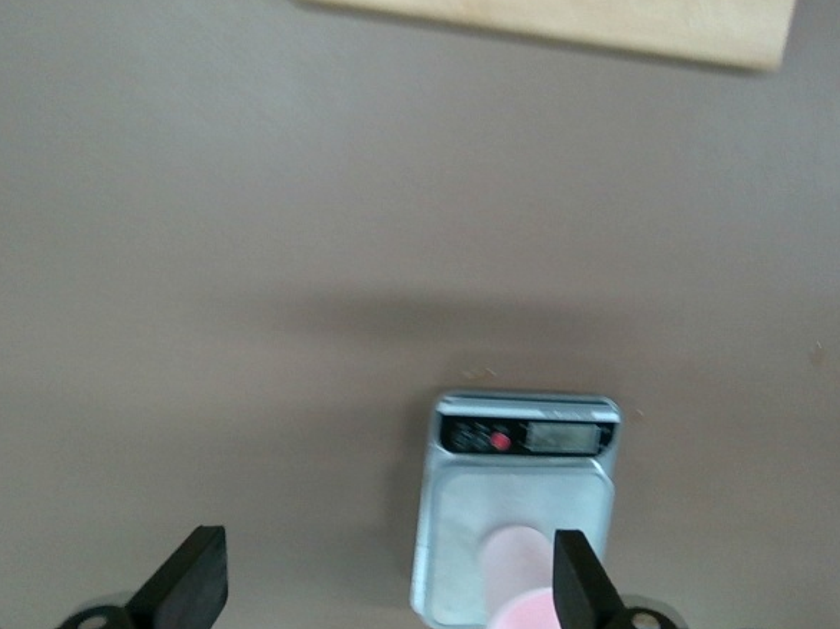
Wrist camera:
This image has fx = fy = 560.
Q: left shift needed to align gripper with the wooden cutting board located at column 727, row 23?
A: No.
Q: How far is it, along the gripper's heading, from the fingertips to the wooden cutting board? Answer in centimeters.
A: Approx. 22.3 cm.
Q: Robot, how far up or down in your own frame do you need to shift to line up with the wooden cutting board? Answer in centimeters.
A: Up: 24.8 cm.
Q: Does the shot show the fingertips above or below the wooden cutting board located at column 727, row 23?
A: Below.
